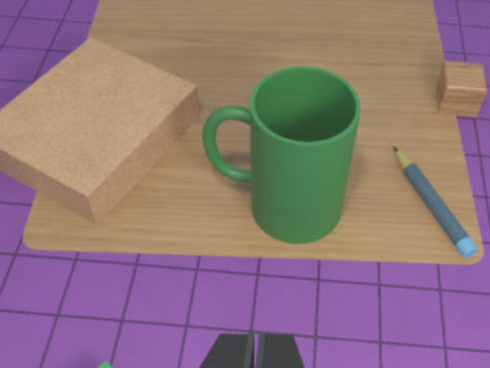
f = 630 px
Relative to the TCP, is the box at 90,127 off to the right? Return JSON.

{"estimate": false}

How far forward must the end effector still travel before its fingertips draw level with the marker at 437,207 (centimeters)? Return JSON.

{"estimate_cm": 35.3}

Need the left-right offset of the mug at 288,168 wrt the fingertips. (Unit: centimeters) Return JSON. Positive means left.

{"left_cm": -0.4}

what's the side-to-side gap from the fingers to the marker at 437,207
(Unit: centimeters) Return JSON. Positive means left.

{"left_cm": -12.0}

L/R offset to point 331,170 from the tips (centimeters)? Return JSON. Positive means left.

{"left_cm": -3.2}

